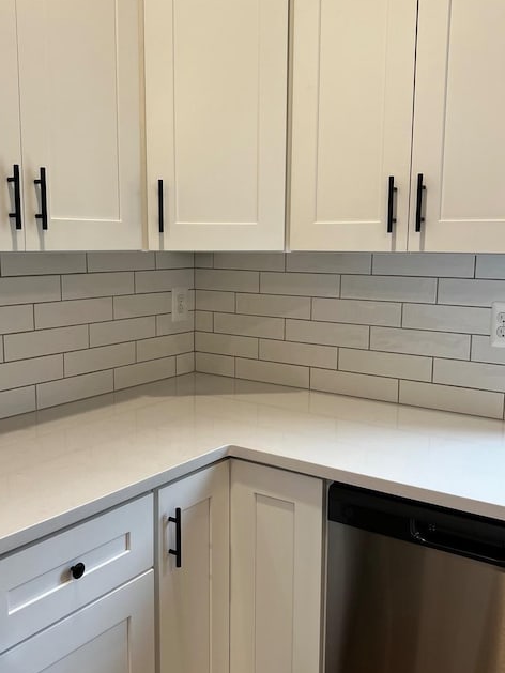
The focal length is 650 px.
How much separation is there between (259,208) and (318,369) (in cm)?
62

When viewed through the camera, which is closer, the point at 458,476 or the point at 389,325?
the point at 458,476

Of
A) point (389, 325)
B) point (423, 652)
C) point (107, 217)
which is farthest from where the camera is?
point (389, 325)

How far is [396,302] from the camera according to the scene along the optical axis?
6.42 ft

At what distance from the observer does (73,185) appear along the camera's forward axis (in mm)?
1535

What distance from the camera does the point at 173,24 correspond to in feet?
5.48

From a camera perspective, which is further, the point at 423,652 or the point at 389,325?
the point at 389,325

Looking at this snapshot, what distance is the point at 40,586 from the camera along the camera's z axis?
3.87 feet

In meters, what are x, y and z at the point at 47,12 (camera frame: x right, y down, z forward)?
(-0.46, -0.72, 1.43)

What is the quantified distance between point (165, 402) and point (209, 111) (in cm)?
85

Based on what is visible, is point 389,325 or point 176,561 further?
point 389,325

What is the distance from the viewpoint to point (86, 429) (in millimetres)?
1702

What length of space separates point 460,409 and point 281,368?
1.97 ft

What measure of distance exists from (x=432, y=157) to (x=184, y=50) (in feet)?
2.28

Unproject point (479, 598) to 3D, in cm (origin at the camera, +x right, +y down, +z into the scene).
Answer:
(44, 51, 130)

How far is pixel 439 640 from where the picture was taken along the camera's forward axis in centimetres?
136

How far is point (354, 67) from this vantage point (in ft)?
5.35

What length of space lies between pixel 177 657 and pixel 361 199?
3.89ft

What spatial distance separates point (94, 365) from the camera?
2027mm

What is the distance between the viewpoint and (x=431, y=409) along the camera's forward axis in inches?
76.3

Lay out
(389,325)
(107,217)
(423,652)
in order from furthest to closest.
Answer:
(389,325)
(107,217)
(423,652)

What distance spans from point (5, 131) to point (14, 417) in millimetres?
796

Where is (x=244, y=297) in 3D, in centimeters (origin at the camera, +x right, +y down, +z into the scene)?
(-3, -13, 227)
